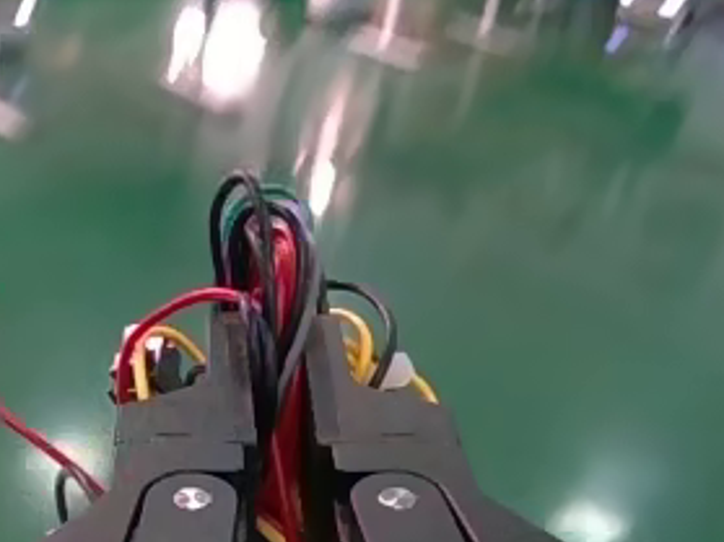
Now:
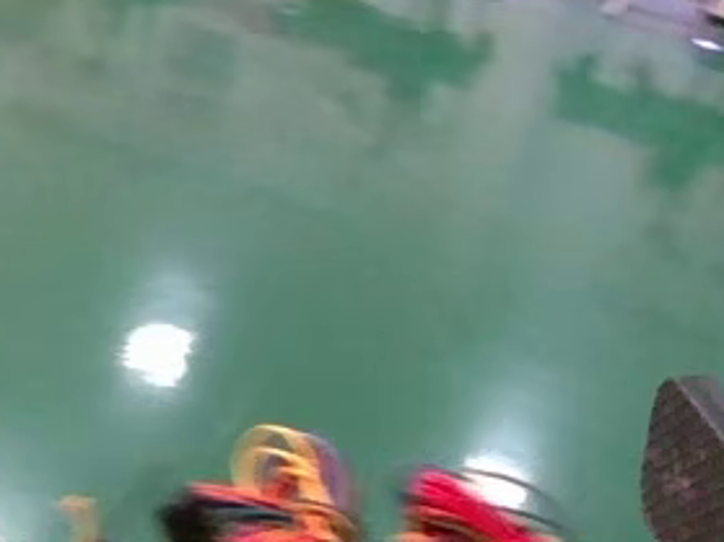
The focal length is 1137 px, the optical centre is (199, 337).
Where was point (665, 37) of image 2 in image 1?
out of view
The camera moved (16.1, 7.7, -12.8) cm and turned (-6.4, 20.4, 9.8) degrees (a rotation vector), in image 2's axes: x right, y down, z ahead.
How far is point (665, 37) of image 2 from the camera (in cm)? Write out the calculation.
In image 1: out of view, so can't triangulate
Depth by eye ~ 520.2 cm
